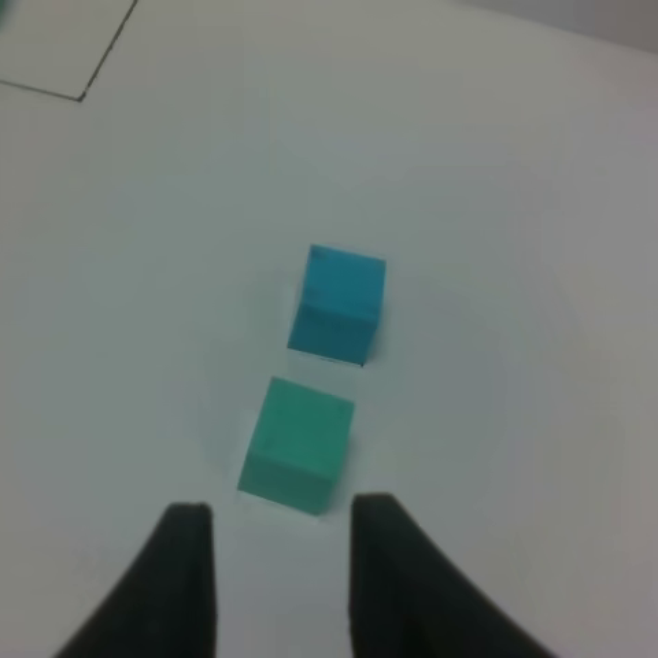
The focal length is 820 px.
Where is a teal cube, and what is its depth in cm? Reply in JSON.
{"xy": [294, 465], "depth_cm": 35.3}
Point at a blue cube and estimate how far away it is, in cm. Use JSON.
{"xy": [343, 294], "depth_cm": 40.9}
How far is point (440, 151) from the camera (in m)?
0.550
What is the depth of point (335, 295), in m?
0.408
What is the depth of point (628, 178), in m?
0.555
